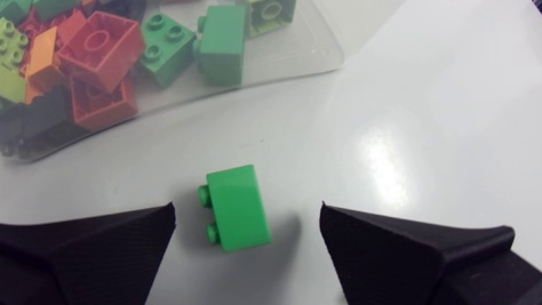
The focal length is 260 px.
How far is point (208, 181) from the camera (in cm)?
9.7
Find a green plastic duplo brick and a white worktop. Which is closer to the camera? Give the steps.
Green plastic duplo brick: pixel (237, 209), depth ≈ 9.5 cm
White worktop: pixel (440, 107), depth ≈ 14.3 cm
Comparison: 9.5 < 14.3
Answer: green plastic duplo brick
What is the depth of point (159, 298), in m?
0.112
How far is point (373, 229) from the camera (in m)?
0.065
